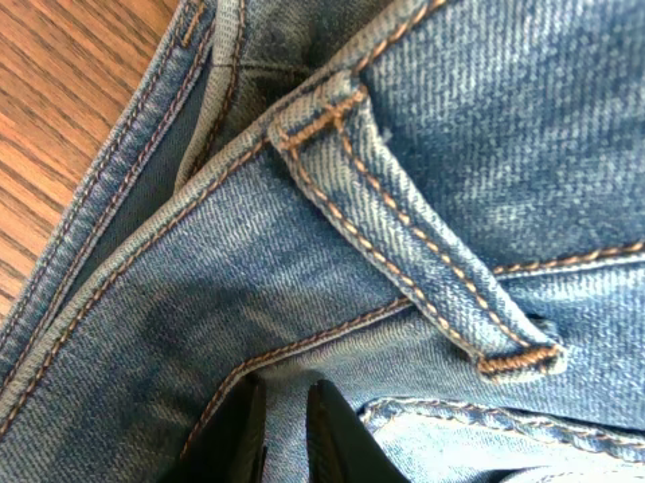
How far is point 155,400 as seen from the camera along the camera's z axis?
0.10 m

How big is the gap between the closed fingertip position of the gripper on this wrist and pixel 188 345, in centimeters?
2.4

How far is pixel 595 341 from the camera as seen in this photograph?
84mm

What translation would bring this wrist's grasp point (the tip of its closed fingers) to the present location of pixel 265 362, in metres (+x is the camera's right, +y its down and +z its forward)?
(-0.005, -0.006, 0.004)

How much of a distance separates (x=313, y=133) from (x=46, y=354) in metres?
0.07

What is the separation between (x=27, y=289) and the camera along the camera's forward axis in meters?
0.10

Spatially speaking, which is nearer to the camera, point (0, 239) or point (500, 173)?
point (500, 173)

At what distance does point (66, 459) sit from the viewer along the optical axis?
0.293 ft

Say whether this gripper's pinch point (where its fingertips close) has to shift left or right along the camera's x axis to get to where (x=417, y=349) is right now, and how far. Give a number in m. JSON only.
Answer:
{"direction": "right", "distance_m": 0.028}

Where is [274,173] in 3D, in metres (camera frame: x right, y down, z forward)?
(-0.009, -0.012, 0.077)

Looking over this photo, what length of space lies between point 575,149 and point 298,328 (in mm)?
61

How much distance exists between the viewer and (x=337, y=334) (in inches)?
3.67

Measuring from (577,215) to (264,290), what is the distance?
59 mm

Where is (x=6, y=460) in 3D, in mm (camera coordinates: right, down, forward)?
(-66, 46, 86)

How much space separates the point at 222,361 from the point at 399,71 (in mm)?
72

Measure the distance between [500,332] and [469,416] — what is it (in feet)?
0.09

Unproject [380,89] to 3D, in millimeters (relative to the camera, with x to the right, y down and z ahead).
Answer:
(9, -24, 69)

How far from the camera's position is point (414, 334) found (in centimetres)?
8.9

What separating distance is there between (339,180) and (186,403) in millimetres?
65

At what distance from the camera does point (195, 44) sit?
0.09m

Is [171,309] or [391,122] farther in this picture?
[171,309]

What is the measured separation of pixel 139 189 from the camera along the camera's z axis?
0.328 feet

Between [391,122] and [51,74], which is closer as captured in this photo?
[391,122]

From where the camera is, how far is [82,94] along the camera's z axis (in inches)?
3.76
